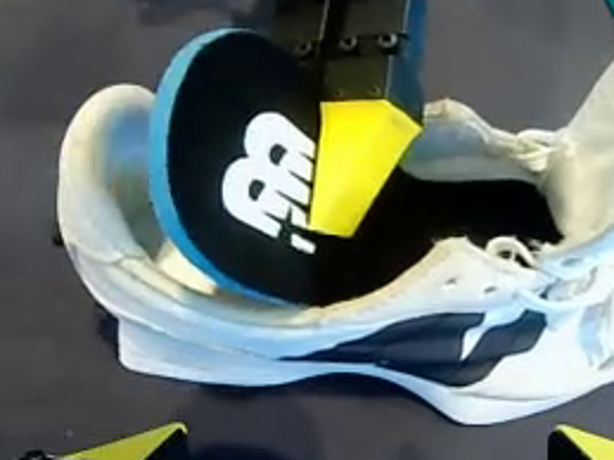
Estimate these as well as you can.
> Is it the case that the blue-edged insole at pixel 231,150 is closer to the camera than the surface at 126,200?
yes
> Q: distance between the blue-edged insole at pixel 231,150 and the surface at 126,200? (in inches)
1.7in
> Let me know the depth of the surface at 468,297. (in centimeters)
13.6cm
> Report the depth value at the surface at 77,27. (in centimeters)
29.1cm
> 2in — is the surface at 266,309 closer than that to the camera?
no
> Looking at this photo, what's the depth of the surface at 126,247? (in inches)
5.3in
